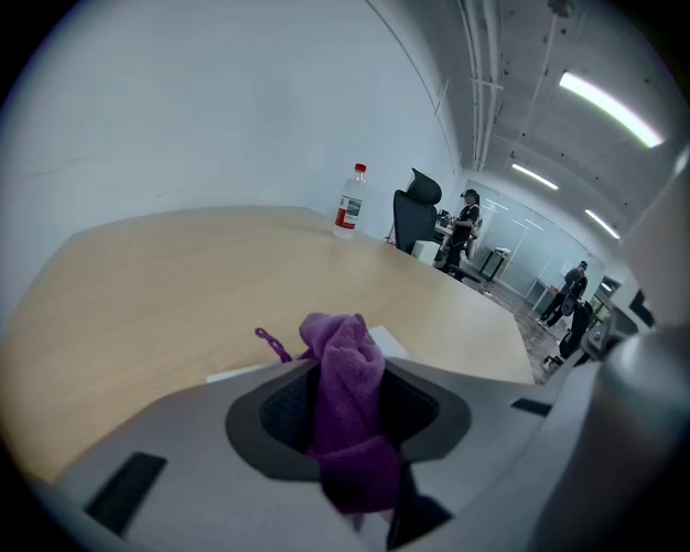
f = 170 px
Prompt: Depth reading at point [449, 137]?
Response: 1932 mm

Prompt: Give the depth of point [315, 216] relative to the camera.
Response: 720 mm

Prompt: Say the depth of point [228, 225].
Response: 408 mm

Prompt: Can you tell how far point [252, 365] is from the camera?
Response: 133 mm

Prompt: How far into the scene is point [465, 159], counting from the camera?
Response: 3247 mm

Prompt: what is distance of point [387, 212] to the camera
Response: 1668 mm

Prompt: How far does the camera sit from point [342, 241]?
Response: 503 mm

